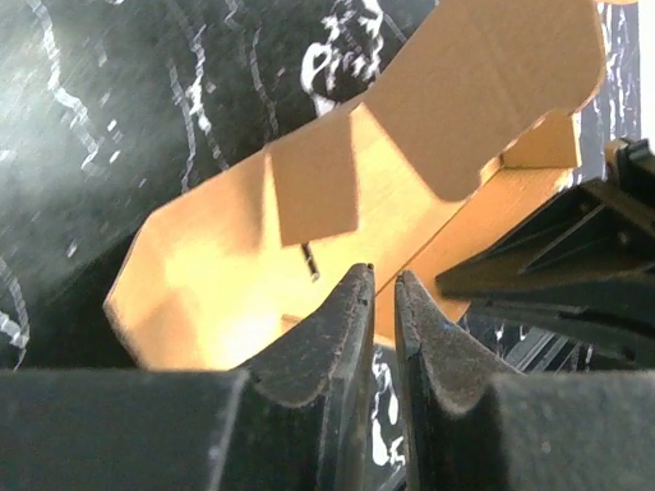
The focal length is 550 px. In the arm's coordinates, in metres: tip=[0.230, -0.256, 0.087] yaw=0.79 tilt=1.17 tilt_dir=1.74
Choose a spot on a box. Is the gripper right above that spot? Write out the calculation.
Box: at (399, 183)
Where the gripper would land: (216, 259)
Offset right in the image ≈ 0.105 m
Offset up in the image ≈ 0.029 m
Image right, in the arm's axes = (cos(yaw), sin(yaw)) = (cos(0.79), sin(0.79)) = (0.704, 0.710)
Image up, in the arm's axes = (-sin(yaw), cos(yaw)) = (-0.710, 0.704)
Move = offset right × image right + offset up × image up = 0.105 × (0.704, 0.710) + 0.029 × (-0.710, 0.704) = (0.053, 0.095) m
New position = tip + move = (0.230, -0.256) + (0.053, 0.095) = (0.283, -0.161) m
Distance to move = √(0.053² + 0.095²) = 0.109 m
Lined up (within 0.02 m)? 0.109 ≥ 0.02, so no
